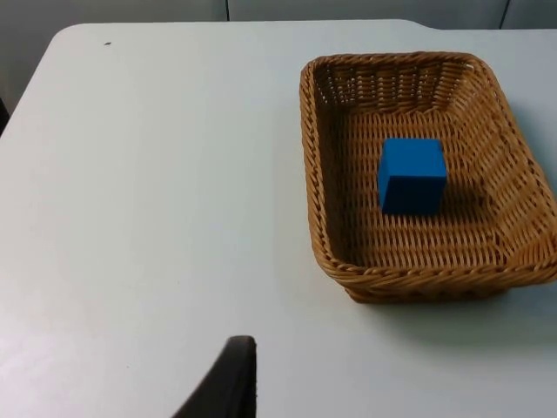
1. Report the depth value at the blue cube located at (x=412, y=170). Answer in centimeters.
The depth is 46.6 centimeters.
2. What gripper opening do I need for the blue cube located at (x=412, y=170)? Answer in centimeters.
Looks like 6.4 centimeters.
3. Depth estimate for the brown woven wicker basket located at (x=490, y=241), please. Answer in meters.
Roughly 0.479 meters.
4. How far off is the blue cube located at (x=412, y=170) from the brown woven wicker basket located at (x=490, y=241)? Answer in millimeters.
Estimated: 96 millimeters.
